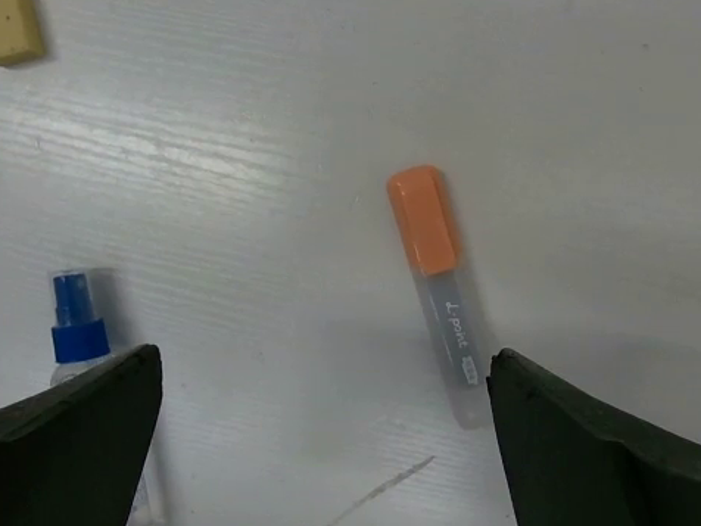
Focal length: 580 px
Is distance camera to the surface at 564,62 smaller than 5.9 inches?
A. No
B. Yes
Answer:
A
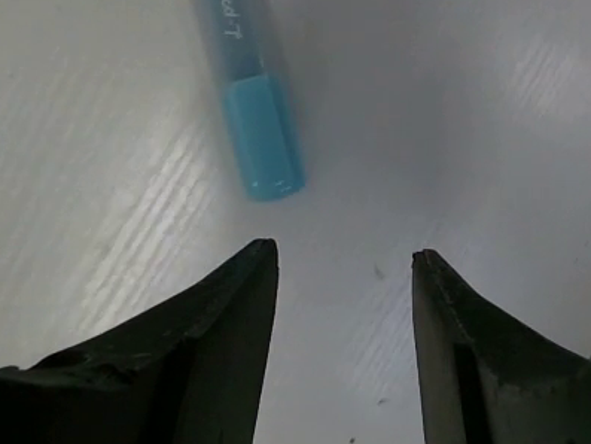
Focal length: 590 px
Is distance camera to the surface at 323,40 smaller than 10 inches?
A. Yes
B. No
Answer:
A
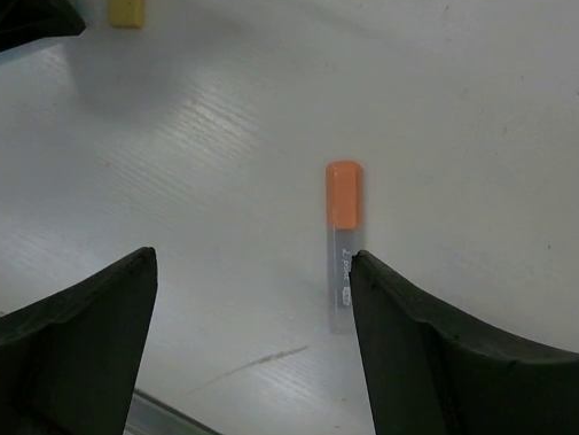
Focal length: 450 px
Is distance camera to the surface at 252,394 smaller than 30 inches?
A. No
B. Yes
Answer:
B
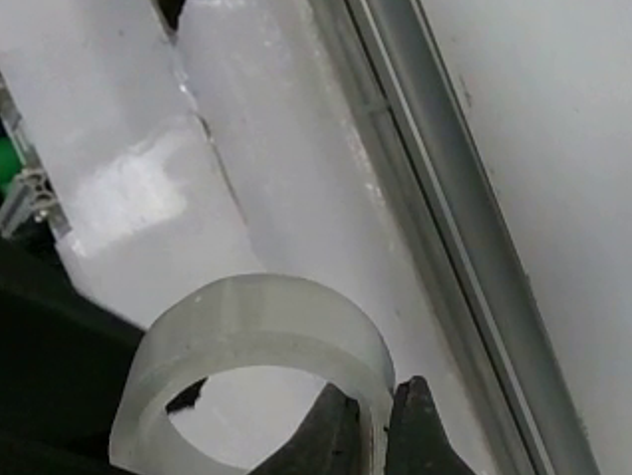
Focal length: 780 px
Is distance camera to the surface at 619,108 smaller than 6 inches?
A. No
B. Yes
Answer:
A
